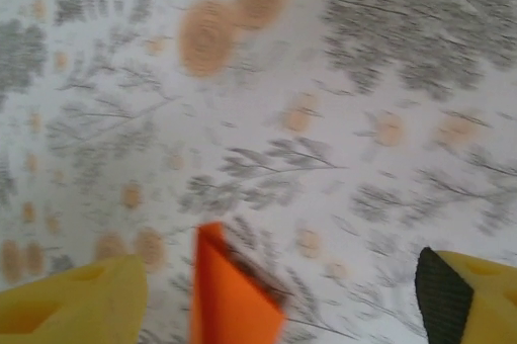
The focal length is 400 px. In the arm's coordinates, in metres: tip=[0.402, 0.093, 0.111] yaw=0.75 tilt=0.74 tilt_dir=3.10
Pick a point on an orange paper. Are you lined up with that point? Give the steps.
Orange paper: pixel (237, 322)
Going straight down, the gripper lands at: (399, 209)
Gap right in the image ≈ -0.090 m
Gap up in the image ≈ -0.067 m
Image right, in the arm's axes = (cos(yaw), sin(yaw)) = (cos(0.75), sin(0.75)) = (0.732, 0.682)
Image up, in the arm's axes = (-sin(yaw), cos(yaw)) = (-0.682, 0.732)
Move = gap right × image right + gap up × image up = -0.090 × (0.732, 0.682) + (-0.067) × (-0.682, 0.732) = (-0.020, -0.110) m
New position = tip + move = (0.402, 0.093) + (-0.020, -0.110) = (0.382, -0.017) m
Length of the move = √((-0.020)² + (-0.110)²) = 0.112 m
Lined up (within 0.02 m)? 0.112 ≥ 0.02, so no
